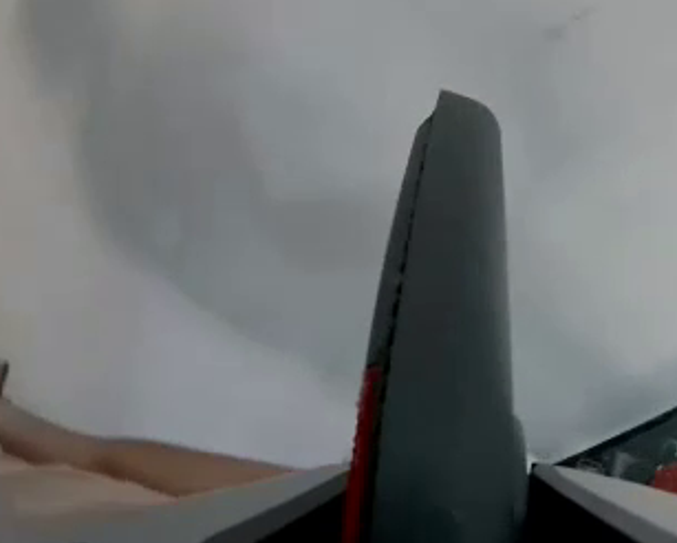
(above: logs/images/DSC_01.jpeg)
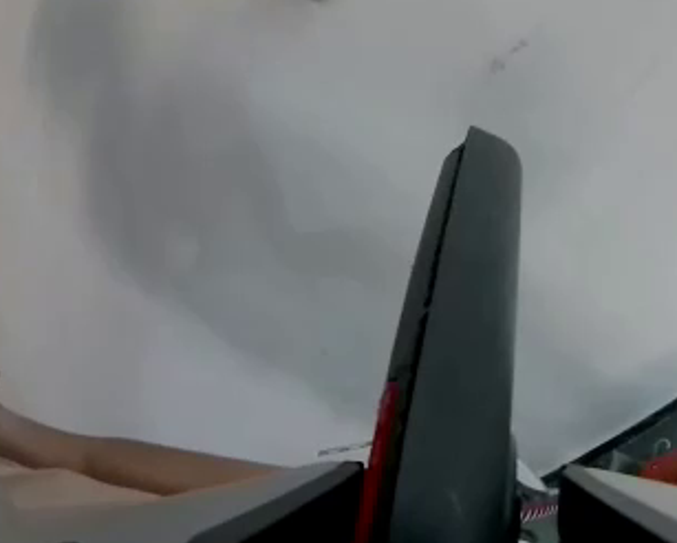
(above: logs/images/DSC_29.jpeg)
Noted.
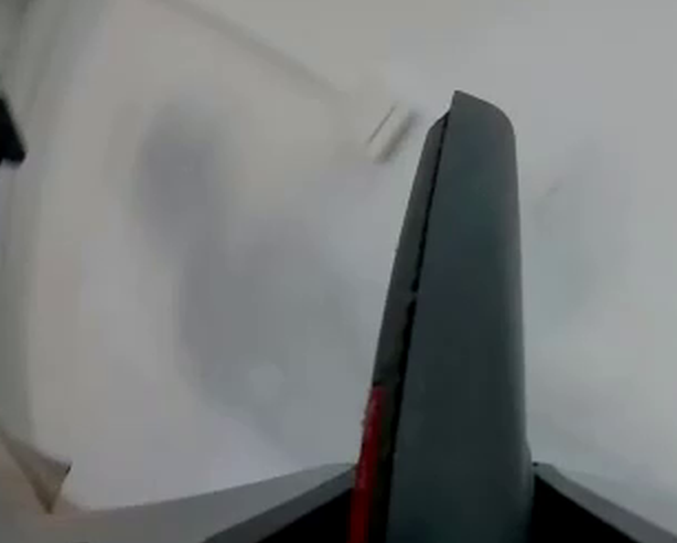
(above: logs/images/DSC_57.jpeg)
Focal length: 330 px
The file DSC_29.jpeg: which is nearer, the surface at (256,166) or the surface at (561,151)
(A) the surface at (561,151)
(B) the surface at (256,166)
A
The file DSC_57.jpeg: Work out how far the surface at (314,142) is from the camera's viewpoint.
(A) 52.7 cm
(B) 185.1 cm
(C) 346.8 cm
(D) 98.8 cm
A
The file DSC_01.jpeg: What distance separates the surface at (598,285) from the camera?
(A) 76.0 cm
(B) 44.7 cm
B
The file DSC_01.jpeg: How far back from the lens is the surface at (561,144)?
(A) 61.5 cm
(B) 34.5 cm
B
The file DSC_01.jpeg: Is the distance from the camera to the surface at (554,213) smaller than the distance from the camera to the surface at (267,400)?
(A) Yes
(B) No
A
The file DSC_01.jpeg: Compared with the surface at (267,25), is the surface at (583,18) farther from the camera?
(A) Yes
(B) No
B
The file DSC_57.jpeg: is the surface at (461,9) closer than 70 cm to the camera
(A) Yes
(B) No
A
